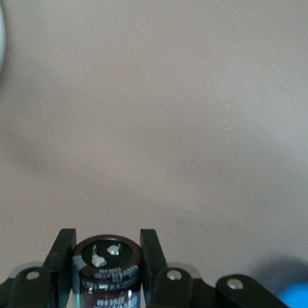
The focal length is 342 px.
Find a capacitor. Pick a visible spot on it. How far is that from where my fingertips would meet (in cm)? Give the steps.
Where the fingertips would meet: at (108, 260), depth ≈ 16.4 cm
Capacitor: at (107, 287), depth ≈ 13.2 cm
Ahead = object depth - fingertip depth = 13.2 - 16.4 = -3.2 cm
Right of the fingertips ≈ 0.2 cm
Down from the fingertips ≈ -0.2 cm
Total distance = √(ahead² + right² + down²) = √((-3.2)² + 0.2² + (-0.2)²) = 3.2 cm
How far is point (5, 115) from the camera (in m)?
0.28
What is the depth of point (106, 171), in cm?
28.7
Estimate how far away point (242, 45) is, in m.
0.26
